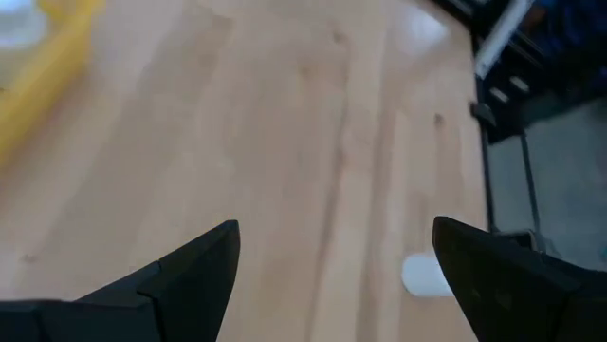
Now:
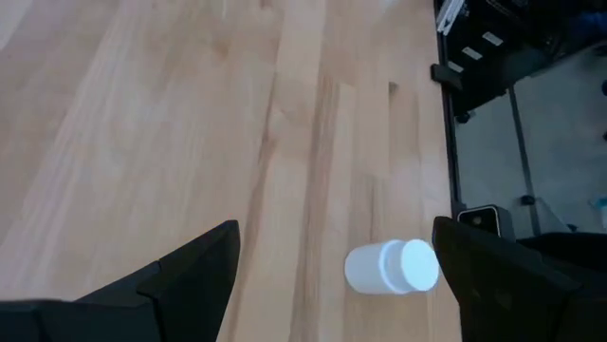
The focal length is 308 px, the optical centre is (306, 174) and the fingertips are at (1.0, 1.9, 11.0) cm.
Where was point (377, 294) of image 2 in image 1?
[429, 296]
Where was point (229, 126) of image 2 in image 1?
[311, 142]
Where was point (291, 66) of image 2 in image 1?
[358, 94]
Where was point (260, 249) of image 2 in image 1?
[333, 252]
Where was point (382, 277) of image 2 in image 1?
[435, 282]
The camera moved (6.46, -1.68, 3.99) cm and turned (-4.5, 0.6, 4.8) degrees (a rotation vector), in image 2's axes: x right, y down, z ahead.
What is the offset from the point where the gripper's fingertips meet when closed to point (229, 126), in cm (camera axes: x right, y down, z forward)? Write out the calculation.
Same point in image 1: (311, 142)
Lens distortion: small
Without the rotation = (311, 142) rotated by (4.5, -0.6, -4.8) degrees = (304, 117)
Parallax in x = 304 - 229 = 75 px
Pixels from centre = 304 - 306 = -2 px
Depth = (focal length × move right - pixels from centre × move ahead) / parallax = (308 × 6.46 - (-2) × 3.99) / 75 = (1989.68 - (-7.98)) / 75 = 1997.66 / 75 = 26.6 cm
Right of the camera = (x - centre x) × depth / focal length = (229 - 306) × 26.6 / 308 = -6.7 cm
Down from the camera = (y - centre y) × depth / focal length = (126 - 174) × 26.6 / 308 = -4.1 cm
Offset = (right, down, depth) - fingertips = (-6.7, -4.1, 26.6) - (1.0, 1.9, 11.0) = (-7.7, -6.0, 15.6) cm
If I closed now, would that point be between the fingertips? no
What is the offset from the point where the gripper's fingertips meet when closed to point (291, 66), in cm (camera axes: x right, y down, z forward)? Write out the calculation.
Same point in image 1: (358, 94)
Lens distortion: small
Without the rotation = (358, 94) rotated by (4.5, -0.6, -4.8) degrees = (348, 64)
Parallax in x = 348 - 291 = 57 px
Pixels from centre = 348 - 306 = 42 px
Depth = (focal length × move right - pixels from centre × move ahead) / parallax = (308 × 6.46 - 42 × 3.99) / 57 = (1989.68 - 167.58) / 57 = 1822.1 / 57 = 32.0 cm
Right of the camera = (x - centre x) × depth / focal length = (291 - 306) × 32.0 / 308 = -1.6 cm
Down from the camera = (y - centre y) × depth / focal length = (66 - 174) × 32.0 / 308 = -11.2 cm
Offset = (right, down, depth) - fingertips = (-1.6, -11.2, 32.0) - (1.0, 1.9, 11.0) = (-2.6, -13.1, 21.0) cm
If I closed now, would that point be between the fingertips? no
